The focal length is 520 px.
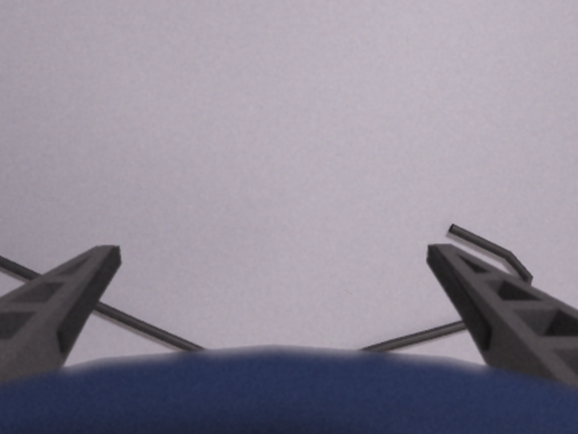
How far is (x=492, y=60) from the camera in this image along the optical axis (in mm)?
236

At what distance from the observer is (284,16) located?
234 millimetres

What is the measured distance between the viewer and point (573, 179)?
232 mm

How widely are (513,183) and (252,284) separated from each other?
0.399ft

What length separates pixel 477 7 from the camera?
23.9 centimetres

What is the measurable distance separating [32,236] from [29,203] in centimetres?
1.4

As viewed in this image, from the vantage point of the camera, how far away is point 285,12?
234 millimetres

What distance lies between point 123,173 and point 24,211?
44 millimetres

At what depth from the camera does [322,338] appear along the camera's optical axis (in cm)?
21.8

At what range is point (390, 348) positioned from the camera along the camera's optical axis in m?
0.21

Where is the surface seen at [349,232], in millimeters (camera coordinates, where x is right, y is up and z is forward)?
(26, -7, 224)

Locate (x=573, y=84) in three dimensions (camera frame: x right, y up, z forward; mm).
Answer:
(128, 60, 237)

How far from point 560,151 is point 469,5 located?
0.08m

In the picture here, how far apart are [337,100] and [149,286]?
0.375ft

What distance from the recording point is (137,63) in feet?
0.75

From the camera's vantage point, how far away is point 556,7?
0.24 m

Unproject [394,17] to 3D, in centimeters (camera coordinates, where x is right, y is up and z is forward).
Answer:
(4.8, 9.1, 23.6)

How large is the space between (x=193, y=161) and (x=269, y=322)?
0.248 ft
